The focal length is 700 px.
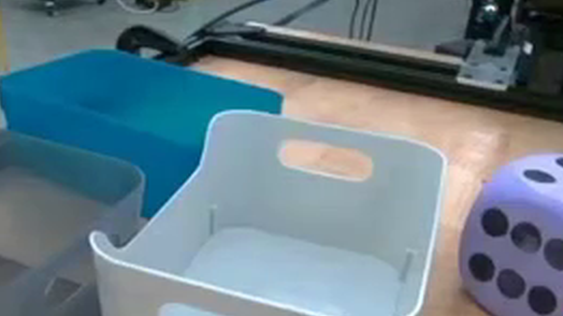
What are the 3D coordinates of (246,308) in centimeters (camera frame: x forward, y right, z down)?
(26.7, -1.4, 5.9)

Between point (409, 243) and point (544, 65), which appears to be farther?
point (544, 65)

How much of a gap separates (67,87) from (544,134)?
44.4cm

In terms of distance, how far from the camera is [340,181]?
0.451m

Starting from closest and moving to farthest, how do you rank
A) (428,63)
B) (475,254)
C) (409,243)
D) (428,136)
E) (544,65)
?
1. (475,254)
2. (409,243)
3. (428,136)
4. (544,65)
5. (428,63)

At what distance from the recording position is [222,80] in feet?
1.764

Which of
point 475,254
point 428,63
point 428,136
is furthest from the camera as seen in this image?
point 428,63

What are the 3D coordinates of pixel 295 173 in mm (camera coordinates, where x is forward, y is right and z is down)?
(457, 7, 11)

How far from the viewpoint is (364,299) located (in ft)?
1.357

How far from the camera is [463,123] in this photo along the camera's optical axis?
0.706m

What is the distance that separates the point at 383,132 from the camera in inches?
26.33

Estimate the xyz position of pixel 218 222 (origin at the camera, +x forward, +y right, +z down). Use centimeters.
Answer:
(46.2, -4.3, 4.3)

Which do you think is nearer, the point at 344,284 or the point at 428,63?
the point at 344,284

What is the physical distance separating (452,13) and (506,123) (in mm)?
3325

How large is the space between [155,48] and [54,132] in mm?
320

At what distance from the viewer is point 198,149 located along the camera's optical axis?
42.9cm

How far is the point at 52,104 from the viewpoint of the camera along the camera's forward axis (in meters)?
0.463

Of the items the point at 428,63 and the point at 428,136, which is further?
the point at 428,63

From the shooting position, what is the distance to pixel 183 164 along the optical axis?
0.434 m

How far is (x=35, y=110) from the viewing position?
47.6cm

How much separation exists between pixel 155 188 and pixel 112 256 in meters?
0.145

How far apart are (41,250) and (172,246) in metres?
0.082

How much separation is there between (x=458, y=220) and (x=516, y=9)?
30.5cm
